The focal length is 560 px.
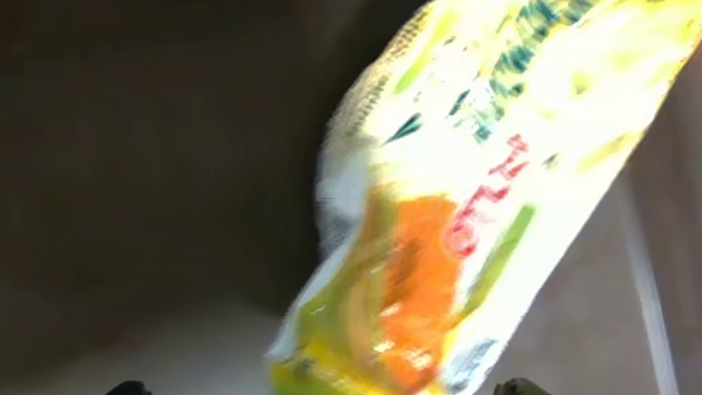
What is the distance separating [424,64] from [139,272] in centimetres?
6.8

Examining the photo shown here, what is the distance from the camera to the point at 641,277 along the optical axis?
0.491ft

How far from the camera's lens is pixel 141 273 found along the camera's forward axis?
10.6cm

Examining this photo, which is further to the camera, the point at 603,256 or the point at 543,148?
the point at 603,256

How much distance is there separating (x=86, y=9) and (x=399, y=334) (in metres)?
0.09

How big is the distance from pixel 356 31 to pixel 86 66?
2.17 inches

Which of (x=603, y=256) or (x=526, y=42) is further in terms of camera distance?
(x=603, y=256)

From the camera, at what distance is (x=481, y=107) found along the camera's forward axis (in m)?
0.11

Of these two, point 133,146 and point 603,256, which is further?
point 603,256

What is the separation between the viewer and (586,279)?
0.14m

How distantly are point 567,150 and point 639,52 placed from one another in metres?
0.02

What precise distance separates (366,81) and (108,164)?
52 millimetres

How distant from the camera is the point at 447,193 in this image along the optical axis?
4.43 inches

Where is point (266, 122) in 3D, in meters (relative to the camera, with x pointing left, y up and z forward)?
(0.018, 0.015, 0.115)

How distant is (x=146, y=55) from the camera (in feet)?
0.35

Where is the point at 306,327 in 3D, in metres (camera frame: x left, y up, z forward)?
(0.008, -0.023, 0.100)

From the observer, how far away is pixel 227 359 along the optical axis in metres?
0.11

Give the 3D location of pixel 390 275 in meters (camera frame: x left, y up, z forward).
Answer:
(-0.007, -0.015, 0.109)

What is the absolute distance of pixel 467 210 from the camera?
0.11 metres

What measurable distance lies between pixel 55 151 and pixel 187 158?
2.4 centimetres

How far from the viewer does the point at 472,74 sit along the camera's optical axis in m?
0.11
